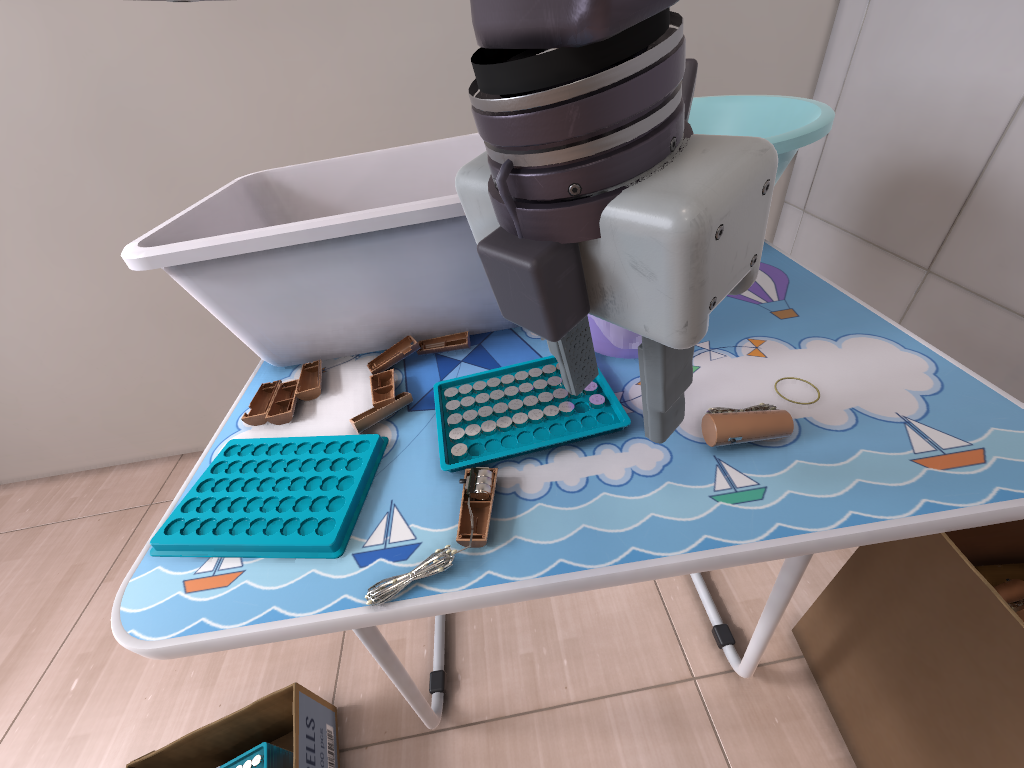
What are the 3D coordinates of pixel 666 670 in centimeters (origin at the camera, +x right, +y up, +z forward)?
(25.3, -46.9, 67.5)

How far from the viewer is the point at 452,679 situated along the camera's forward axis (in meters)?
0.706

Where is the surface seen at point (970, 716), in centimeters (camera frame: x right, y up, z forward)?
(43.5, -31.5, 39.1)

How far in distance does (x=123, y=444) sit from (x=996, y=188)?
1927 millimetres

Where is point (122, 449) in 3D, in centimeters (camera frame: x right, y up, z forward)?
(-113.7, -19.1, 120.4)

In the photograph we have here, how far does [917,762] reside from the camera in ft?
1.508

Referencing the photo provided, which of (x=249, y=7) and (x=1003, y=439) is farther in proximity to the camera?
(x=249, y=7)

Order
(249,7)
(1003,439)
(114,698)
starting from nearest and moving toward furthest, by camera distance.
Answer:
(1003,439) < (249,7) < (114,698)

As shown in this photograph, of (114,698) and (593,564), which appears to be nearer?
(593,564)

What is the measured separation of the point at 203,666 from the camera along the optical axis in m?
0.775

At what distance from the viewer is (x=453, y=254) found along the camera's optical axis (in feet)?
1.104

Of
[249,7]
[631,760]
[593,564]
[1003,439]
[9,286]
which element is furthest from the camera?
[9,286]

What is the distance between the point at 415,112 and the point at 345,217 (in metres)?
0.602

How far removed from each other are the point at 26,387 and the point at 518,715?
1.396m

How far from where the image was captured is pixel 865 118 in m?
0.707

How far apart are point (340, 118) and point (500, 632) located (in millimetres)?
983

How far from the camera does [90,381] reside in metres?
1.049

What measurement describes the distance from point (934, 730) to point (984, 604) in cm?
18.2

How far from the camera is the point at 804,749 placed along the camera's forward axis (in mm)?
584

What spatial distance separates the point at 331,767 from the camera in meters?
0.612

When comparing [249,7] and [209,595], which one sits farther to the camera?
[249,7]

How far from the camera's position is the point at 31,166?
752 mm

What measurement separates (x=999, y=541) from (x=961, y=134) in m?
0.543
